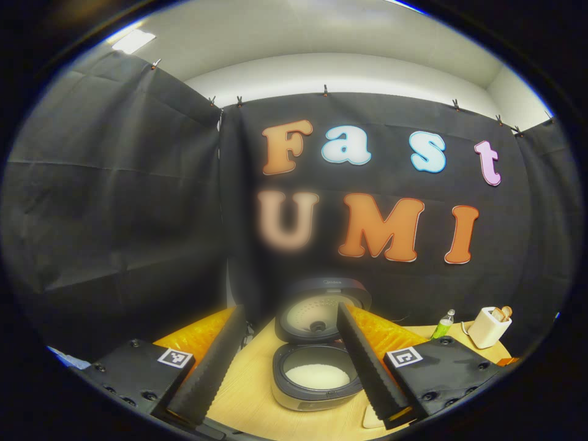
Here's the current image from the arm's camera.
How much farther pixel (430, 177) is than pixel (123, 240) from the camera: 21.8 centimetres.
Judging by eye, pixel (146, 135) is 56.0 centimetres from the camera.
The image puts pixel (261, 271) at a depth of 108.1 centimetres.
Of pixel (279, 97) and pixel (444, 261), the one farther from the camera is pixel (279, 97).
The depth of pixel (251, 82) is 101.1 centimetres.
